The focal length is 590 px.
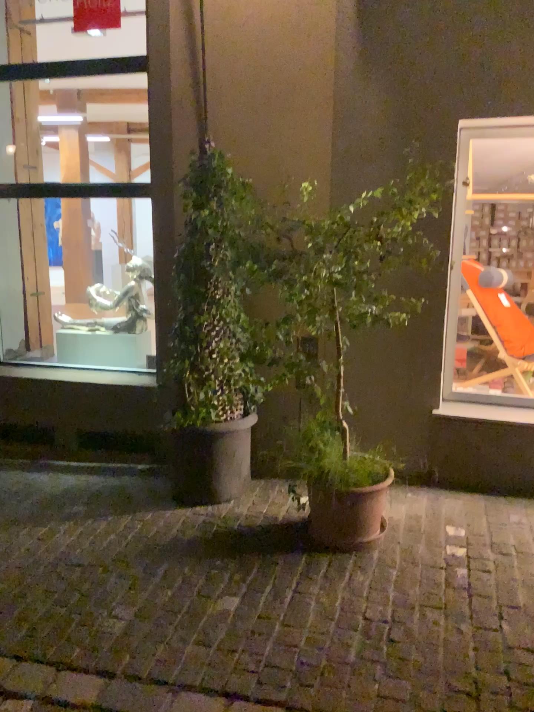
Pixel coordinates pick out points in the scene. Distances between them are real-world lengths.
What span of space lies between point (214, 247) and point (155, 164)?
1057 millimetres

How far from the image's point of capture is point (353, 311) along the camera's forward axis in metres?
2.49

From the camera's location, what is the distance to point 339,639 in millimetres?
2373

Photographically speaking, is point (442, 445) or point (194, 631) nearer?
point (194, 631)

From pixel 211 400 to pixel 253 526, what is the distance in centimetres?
77

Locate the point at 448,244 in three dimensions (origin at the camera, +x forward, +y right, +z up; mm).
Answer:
(3428, 1053, 598)

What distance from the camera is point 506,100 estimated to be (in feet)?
11.2

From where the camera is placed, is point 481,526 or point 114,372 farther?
point 114,372

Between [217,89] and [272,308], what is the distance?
159cm

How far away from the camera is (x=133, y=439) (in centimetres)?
452

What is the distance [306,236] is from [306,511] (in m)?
1.42

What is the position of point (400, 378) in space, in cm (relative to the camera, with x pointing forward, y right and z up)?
(384, 87, -19)

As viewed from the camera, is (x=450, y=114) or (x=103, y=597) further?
(x=450, y=114)

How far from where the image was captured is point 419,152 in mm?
3557

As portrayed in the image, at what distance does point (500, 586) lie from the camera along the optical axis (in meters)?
2.70

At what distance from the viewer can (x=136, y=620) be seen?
253 centimetres

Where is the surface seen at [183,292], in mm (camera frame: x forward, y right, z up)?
(3518, -489, 333)

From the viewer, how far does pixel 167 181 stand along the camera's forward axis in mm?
4012

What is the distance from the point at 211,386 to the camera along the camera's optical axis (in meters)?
3.48

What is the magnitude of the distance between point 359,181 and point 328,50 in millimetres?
814

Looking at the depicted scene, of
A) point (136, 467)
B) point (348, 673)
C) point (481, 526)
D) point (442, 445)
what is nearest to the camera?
point (348, 673)

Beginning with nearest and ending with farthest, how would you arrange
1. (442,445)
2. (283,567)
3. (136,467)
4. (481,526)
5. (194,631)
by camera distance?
1. (194,631)
2. (283,567)
3. (481,526)
4. (442,445)
5. (136,467)

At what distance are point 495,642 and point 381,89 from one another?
2987 millimetres
